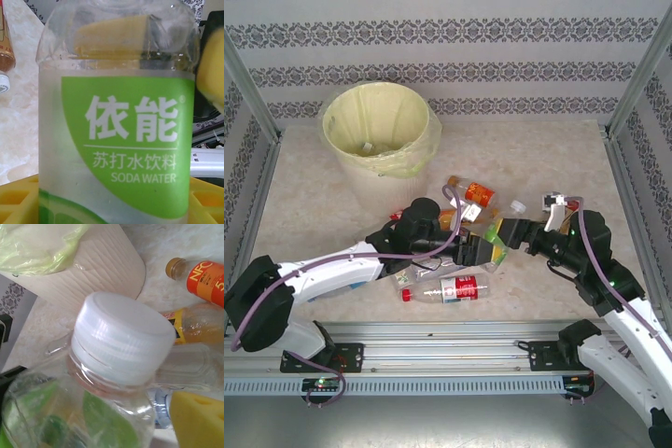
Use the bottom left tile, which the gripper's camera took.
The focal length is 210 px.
The orange NFC bottle at (214, 282), left or right of the fingertips, and how much?
=> 0.187 m right
If the hand keeps moving straight where it points, how far until the fingertips are level with the orange NFC bottle at (214, 282)?
=> ~0.217 m
